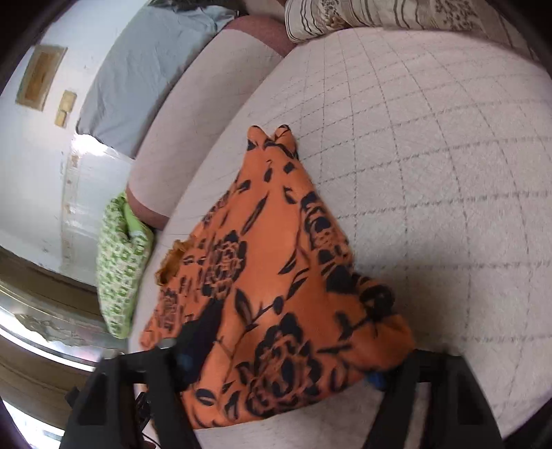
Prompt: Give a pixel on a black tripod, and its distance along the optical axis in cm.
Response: I can't find the black tripod in this picture.

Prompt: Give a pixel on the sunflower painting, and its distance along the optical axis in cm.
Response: I'd need a view that shows the sunflower painting, and this one doesn't.

Prompt: Where in the image do you see the quilted bed, and how far from the camera (in cm)?
Response: (431, 173), 10.3 cm

